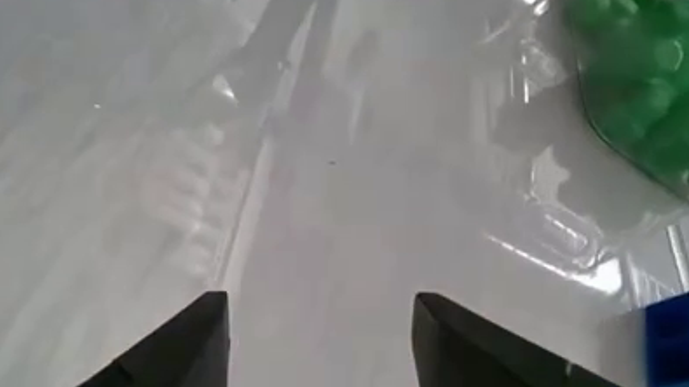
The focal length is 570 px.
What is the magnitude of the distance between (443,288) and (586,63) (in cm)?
32.1

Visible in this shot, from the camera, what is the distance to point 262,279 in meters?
0.22

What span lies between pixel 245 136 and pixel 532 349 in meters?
0.20

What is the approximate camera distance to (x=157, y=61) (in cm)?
25.1

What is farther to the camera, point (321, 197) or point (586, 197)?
point (586, 197)

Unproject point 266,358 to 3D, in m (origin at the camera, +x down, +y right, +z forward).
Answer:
(0.062, -0.030, 0.207)

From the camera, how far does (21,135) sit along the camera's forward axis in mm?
194

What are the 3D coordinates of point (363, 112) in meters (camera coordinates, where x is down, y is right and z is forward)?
(-0.044, 0.009, 0.318)

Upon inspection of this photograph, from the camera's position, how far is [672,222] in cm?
47.7

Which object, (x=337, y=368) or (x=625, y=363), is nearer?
(x=337, y=368)

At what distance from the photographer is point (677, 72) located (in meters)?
0.46

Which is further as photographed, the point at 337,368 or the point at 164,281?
the point at 337,368

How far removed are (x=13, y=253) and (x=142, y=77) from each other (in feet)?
0.33

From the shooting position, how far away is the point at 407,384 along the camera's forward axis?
0.24 m

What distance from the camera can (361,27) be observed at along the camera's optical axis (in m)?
0.36

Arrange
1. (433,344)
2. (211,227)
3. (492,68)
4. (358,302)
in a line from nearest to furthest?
(433,344) < (211,227) < (358,302) < (492,68)

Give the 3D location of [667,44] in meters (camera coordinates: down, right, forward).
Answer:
(-0.108, 0.233, 0.460)

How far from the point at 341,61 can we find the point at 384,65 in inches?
1.39

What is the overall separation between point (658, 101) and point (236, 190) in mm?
362

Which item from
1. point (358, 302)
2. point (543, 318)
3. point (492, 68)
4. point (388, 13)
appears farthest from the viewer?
point (492, 68)

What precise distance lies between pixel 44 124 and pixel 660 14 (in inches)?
18.32

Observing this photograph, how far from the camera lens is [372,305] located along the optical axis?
9.87 inches

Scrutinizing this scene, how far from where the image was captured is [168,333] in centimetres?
8.1
